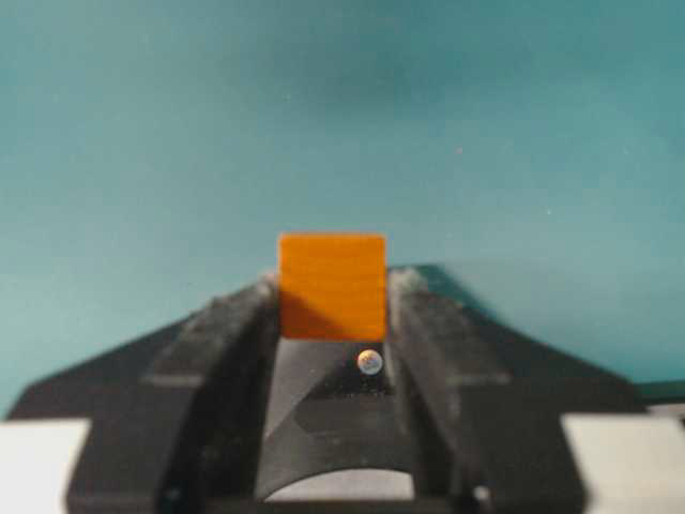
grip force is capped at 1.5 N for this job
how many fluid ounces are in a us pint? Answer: there are 16 us fluid ounces in a us pint.
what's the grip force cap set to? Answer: the grip force is capped at 1.5 N.
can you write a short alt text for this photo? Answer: a small coloured block held between the dark jaws of a gripper above a teal surface.
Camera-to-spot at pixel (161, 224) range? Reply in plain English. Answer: The estimated depth of the spot at pixel (161, 224) from the camera is 31 centimeters.
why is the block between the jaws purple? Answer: it isn't purple, the block between the jaws is orange.
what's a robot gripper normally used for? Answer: grabbing and holding things
